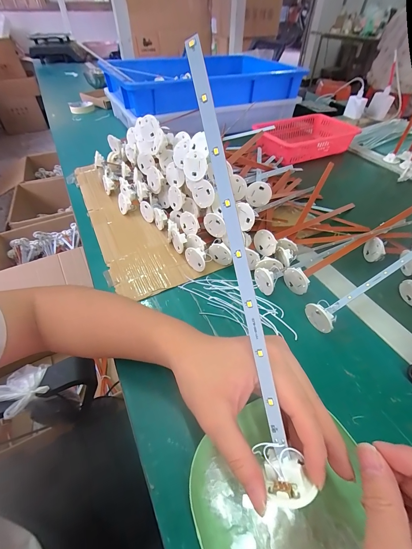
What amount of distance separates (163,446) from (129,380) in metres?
0.07

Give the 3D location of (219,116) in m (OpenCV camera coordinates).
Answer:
(0.038, -0.449, 0.719)

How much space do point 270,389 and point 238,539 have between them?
0.13m

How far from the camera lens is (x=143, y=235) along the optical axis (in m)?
0.44

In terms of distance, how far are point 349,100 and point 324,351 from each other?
0.79 meters

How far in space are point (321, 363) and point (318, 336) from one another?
0.03m

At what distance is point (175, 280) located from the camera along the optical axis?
376mm

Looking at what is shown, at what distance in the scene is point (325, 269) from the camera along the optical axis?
376 mm

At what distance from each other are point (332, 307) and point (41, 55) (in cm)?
187.3

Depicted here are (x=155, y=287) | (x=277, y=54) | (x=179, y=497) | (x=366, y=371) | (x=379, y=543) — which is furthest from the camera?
(x=277, y=54)

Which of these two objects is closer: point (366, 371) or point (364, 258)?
point (366, 371)

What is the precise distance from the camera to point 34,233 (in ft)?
3.57

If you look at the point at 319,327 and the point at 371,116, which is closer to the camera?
the point at 319,327

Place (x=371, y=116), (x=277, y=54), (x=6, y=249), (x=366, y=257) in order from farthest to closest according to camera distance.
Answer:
(x=277, y=54) → (x=6, y=249) → (x=371, y=116) → (x=366, y=257)

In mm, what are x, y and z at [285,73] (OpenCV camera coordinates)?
(225, -567, 713)

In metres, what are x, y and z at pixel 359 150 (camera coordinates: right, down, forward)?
(0.416, -0.336, 0.687)

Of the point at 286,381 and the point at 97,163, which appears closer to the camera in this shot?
the point at 286,381

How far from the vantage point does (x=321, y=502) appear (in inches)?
8.37

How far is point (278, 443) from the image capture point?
17.0cm

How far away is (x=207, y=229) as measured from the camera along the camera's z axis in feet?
1.25

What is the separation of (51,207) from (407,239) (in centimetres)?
157.0

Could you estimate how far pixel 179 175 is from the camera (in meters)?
0.40

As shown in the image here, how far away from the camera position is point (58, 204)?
1.39m
